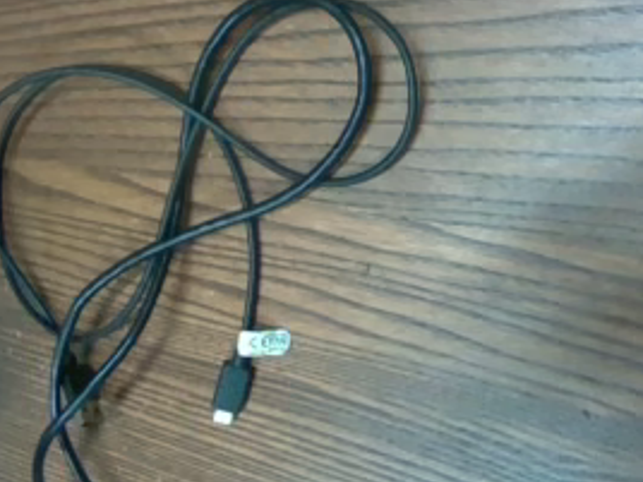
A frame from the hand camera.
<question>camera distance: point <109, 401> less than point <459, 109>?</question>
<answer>no</answer>
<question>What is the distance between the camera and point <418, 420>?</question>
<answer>28.9 cm</answer>
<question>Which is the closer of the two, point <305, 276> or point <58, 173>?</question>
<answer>point <305, 276></answer>
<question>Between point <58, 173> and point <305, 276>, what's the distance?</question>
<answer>12.8 cm</answer>
